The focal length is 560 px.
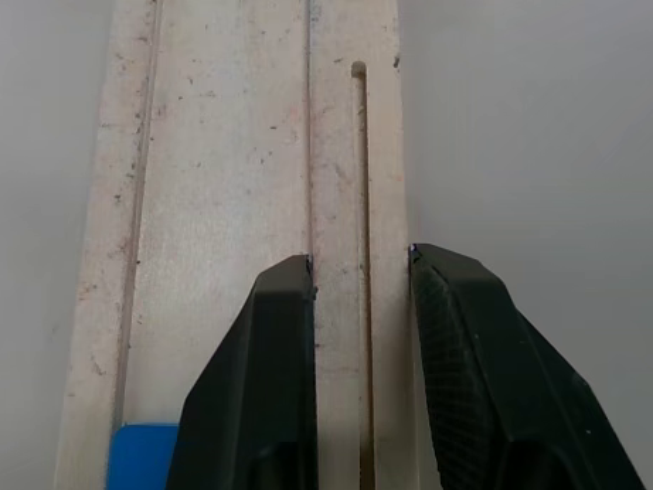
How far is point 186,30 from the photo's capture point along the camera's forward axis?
12.1 centimetres

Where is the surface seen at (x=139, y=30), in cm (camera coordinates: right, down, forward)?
(-4.1, -4.7, 12.0)

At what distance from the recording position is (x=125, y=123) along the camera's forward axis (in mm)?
114

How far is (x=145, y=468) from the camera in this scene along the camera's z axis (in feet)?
0.303

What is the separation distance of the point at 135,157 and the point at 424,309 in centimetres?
6.5

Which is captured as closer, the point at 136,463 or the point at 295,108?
the point at 136,463

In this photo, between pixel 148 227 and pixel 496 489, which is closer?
pixel 496 489

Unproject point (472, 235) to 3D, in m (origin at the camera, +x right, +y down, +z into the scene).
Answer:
(0.026, -0.002, 0.102)

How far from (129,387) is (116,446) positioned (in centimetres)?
1.0

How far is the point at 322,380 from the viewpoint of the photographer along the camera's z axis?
3.76 inches

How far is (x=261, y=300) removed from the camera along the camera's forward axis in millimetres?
78

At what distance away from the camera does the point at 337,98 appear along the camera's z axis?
0.371 ft

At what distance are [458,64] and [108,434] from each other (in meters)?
0.097

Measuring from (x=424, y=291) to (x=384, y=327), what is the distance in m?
0.011

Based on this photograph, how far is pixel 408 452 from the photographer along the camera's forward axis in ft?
0.296

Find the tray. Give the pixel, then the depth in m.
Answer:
(230, 111), 0.115 m

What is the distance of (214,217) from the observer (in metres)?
0.109

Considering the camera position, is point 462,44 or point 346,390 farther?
point 462,44
